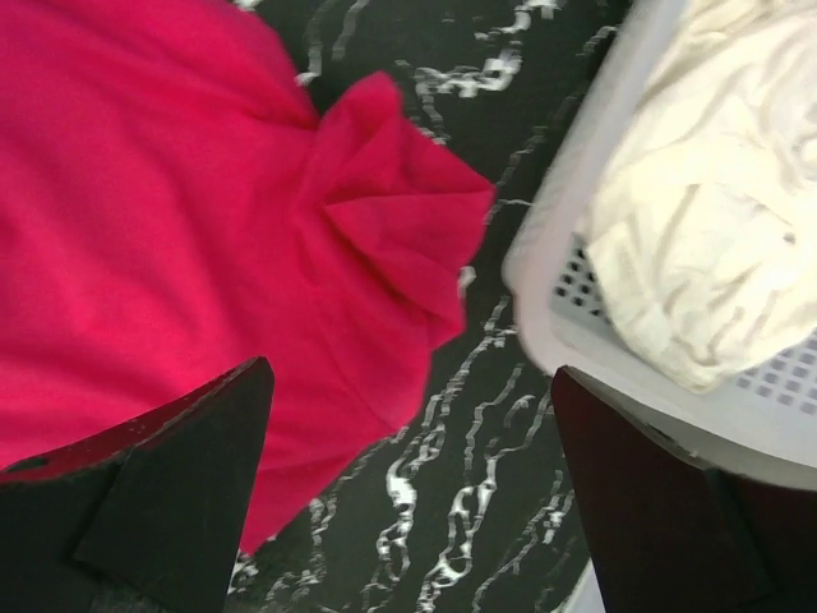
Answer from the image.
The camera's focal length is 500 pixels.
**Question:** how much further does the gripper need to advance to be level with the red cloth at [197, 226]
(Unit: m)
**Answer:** about 0.121 m

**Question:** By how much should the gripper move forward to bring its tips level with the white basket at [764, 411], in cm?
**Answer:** about 8.3 cm

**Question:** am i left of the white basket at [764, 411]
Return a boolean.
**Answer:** true

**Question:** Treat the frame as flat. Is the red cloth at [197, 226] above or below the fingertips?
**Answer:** above

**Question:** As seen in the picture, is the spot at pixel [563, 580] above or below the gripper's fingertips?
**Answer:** below

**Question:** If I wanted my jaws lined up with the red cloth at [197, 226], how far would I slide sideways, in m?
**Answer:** left 0.111 m

